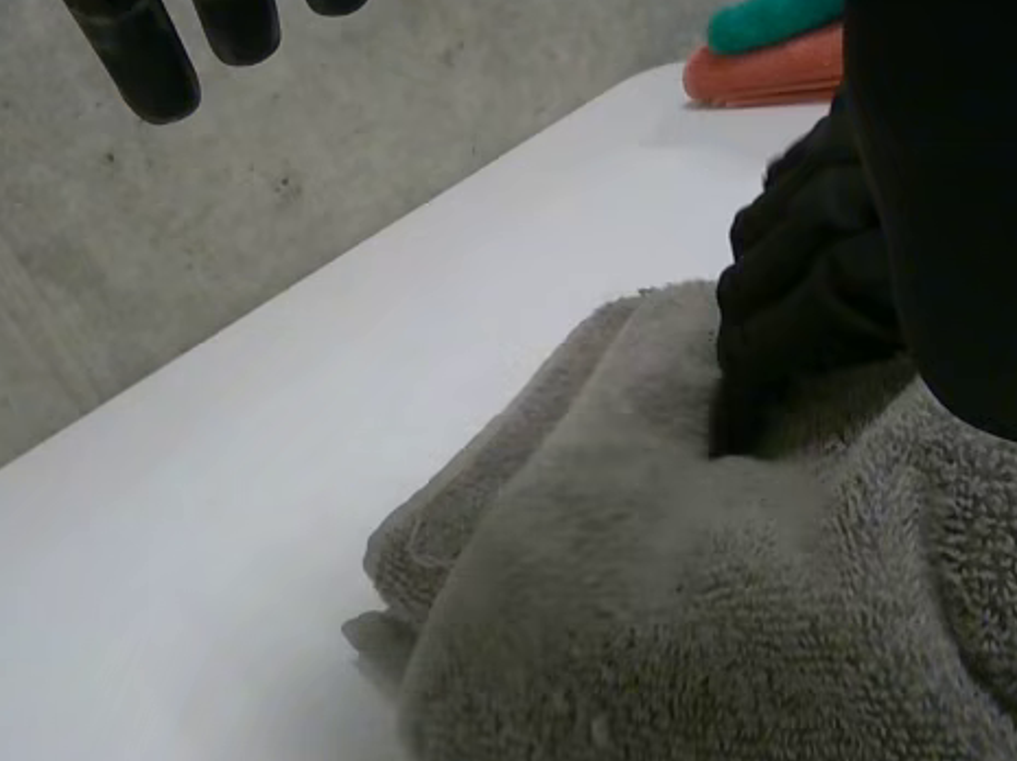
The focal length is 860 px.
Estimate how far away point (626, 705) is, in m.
0.17
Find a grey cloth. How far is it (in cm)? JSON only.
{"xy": [665, 635], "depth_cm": 17.2}
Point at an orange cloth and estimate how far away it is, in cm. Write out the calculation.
Location: (801, 68)
Edge pixels: (761, 48), (771, 104)
Apparent span = √((771 − 761)² + (104 − 48)²) = 57 px
Real span ≈ 4.1 cm
Distance = focal length × real span / apparent span = 860 × 4.1 / 57 = 61.9 cm
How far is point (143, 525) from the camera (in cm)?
42.4
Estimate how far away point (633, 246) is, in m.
0.50
